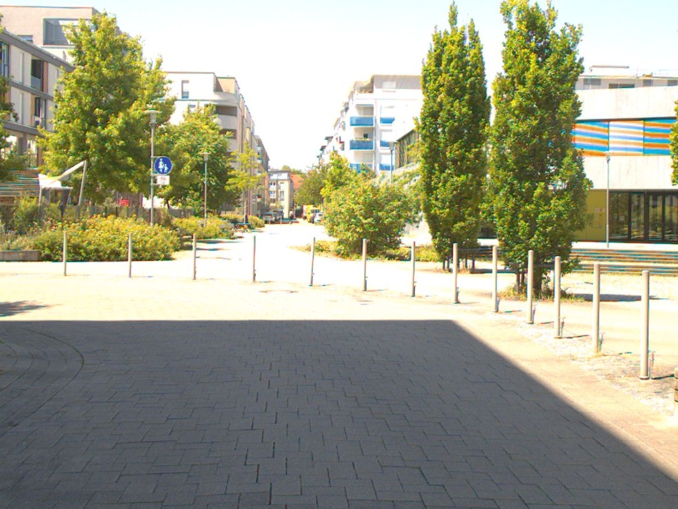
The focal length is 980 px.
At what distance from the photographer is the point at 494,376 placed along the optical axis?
9250mm

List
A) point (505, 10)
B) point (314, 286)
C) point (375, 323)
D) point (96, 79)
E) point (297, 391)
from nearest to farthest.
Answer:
1. point (297, 391)
2. point (375, 323)
3. point (505, 10)
4. point (314, 286)
5. point (96, 79)

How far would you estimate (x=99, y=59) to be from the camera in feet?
126

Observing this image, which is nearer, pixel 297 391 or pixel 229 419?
pixel 229 419

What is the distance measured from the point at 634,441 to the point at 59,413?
168 inches

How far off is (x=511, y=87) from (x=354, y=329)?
6.90 meters

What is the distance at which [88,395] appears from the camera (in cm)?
824

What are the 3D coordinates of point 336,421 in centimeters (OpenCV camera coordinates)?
(-2, 115, 712)

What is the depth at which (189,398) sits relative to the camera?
811cm

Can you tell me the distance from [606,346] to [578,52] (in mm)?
7885

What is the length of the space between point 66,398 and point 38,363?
2188 millimetres

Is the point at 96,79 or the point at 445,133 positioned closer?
the point at 445,133

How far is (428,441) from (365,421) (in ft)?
2.37

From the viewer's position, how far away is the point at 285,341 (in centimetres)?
1157

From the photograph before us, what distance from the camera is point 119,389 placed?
27.7 feet

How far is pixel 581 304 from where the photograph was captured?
16.5 meters

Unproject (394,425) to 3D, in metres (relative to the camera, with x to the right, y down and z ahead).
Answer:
(0.40, 1.18, 7.11)

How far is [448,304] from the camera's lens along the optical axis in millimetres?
16383

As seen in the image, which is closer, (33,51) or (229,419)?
(229,419)

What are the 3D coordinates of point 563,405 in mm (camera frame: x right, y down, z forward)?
(1845, 1182, 8045)

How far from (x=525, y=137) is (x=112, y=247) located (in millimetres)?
16141

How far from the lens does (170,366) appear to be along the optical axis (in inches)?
380

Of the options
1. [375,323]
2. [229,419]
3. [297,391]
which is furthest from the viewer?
[375,323]
